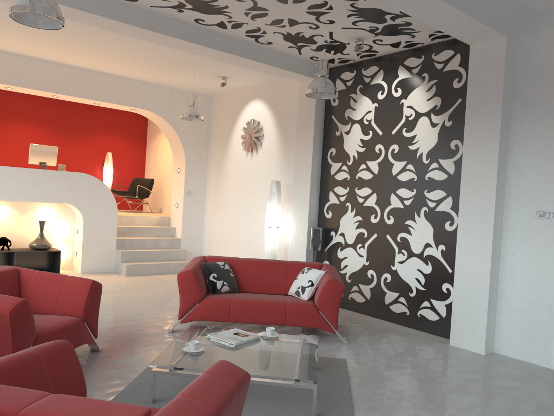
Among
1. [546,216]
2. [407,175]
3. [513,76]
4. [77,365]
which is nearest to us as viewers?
[77,365]

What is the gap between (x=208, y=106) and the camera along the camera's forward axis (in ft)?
32.0

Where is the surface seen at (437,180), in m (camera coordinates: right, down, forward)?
(1.92, -0.33, 5.73)

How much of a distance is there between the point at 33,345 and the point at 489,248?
4302 mm

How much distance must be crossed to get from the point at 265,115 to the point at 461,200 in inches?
161

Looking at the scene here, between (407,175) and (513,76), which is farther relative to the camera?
(407,175)

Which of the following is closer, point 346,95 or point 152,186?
point 346,95

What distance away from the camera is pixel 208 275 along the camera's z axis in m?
5.39

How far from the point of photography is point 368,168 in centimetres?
656

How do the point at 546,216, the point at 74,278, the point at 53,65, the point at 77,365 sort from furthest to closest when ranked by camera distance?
the point at 53,65 > the point at 546,216 > the point at 74,278 > the point at 77,365

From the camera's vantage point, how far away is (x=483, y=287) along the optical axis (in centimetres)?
505

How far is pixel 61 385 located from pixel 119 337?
2.61m

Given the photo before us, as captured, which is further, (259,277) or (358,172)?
(358,172)

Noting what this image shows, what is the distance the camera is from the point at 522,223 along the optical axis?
4951 mm

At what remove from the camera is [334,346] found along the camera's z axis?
4.97 m

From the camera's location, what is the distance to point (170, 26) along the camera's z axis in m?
5.59

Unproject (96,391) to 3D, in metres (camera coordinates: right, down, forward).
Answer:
(-1.32, 1.34, 3.50)

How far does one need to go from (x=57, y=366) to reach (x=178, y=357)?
4.09 feet

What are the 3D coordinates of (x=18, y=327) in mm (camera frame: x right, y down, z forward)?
(-1763, 813, 3268)

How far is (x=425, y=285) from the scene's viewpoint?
19.0ft

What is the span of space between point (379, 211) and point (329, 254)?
1106 mm

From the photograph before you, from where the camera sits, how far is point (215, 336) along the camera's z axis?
3967mm

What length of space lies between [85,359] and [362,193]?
405 cm
